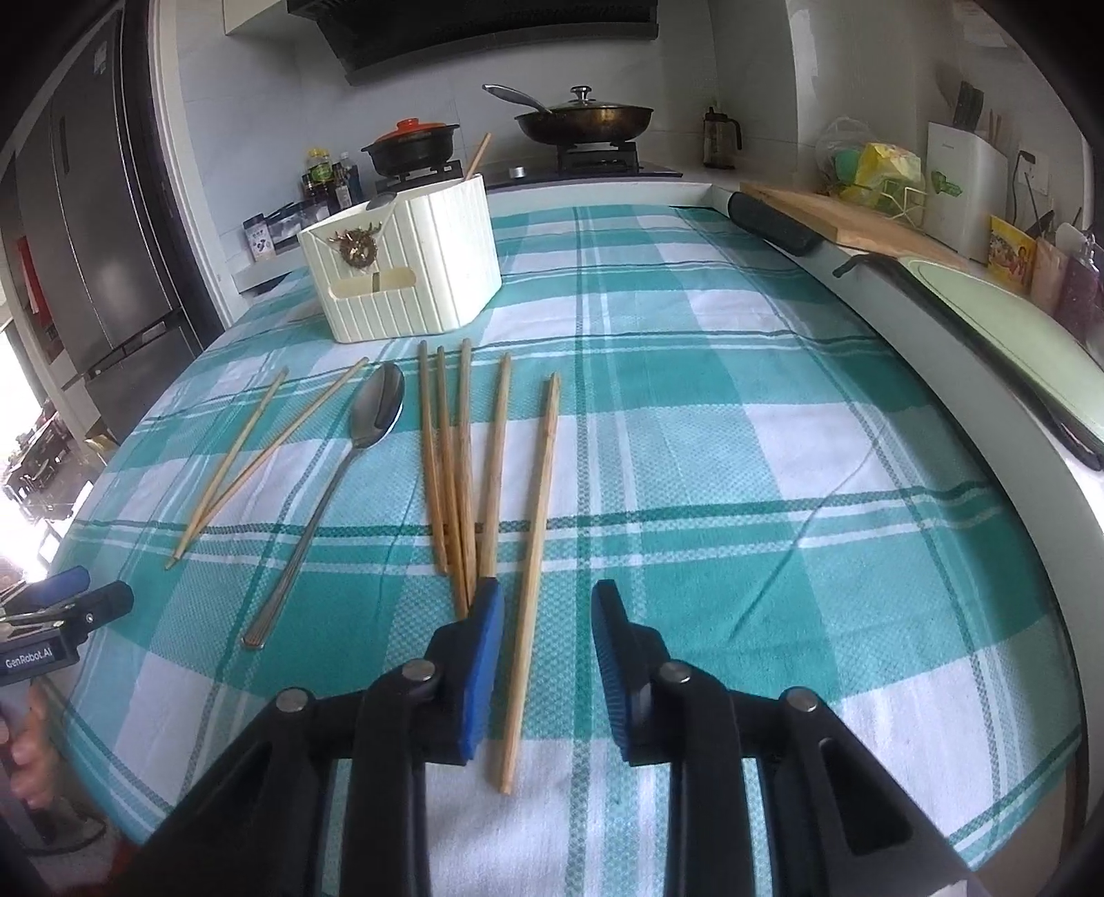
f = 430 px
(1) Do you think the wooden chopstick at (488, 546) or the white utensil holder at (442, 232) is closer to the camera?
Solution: the wooden chopstick
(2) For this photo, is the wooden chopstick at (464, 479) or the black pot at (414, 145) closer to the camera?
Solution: the wooden chopstick
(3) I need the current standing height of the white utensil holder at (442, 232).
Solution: 120 millimetres
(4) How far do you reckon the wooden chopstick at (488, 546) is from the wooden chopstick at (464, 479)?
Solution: 45 millimetres
